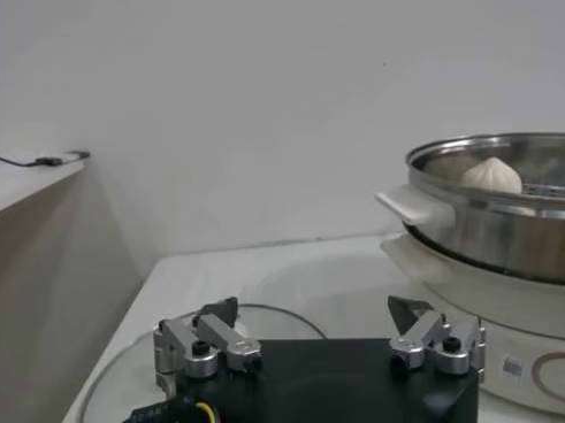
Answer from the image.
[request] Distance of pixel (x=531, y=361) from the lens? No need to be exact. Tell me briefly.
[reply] About 32 cm.
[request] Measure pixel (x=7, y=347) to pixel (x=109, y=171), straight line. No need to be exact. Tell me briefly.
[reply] Close to 48 cm.
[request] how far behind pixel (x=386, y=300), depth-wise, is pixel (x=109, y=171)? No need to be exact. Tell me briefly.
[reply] Pixel (x=109, y=171) is 17 cm farther back.
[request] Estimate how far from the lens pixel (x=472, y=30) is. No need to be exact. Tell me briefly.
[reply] Approximately 66 cm.
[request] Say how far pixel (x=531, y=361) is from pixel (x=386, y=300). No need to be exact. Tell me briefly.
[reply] Roughly 24 cm in a straight line.
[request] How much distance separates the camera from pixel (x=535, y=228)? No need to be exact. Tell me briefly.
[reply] 29 cm from the camera.
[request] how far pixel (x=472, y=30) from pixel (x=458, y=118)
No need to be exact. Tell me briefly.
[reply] ~15 cm
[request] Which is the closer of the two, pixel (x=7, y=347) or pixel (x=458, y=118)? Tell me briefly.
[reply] pixel (x=458, y=118)
